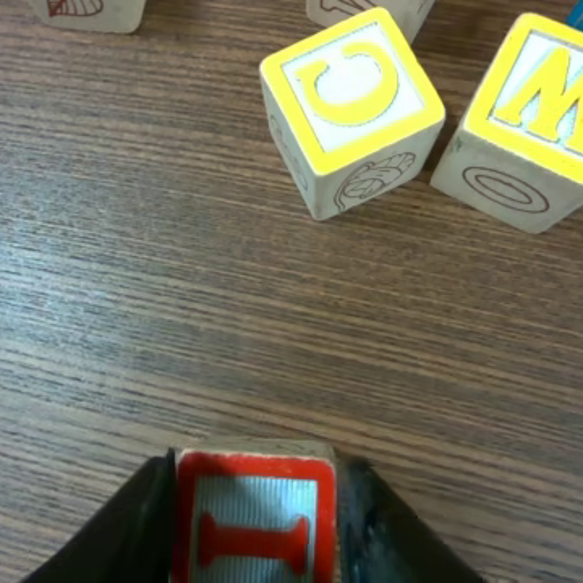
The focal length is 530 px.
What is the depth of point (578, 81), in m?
0.102
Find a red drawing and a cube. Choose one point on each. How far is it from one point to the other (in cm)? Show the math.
Red drawing: at (506, 188), depth ≈ 11.4 cm
Cube: at (544, 135), depth ≈ 10.1 cm
Gap across the image ≈ 0.8 cm
Depth gap = 11.4 − 10.1 = 1.3 cm
Total distance = √(gap across the image² + depth gap²) = √(0.8² + 1.3²) = 1.5 cm
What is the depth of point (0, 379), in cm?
13.6
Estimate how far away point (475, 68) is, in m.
0.136
